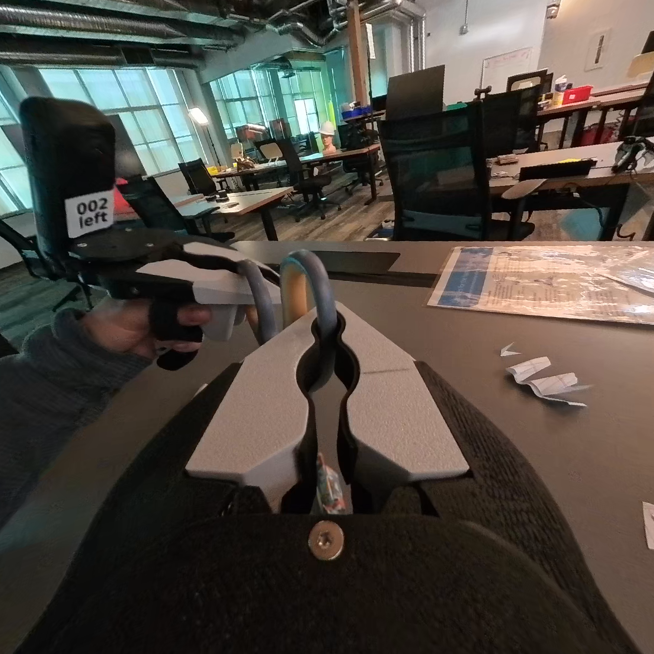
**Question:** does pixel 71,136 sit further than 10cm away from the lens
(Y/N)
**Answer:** Y

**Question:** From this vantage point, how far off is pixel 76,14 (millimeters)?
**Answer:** 4118

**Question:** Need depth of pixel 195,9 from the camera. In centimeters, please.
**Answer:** 474.8

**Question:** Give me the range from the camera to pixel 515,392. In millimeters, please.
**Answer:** 279

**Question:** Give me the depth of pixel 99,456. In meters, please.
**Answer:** 0.312

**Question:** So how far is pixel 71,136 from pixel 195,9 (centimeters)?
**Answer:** 688.3

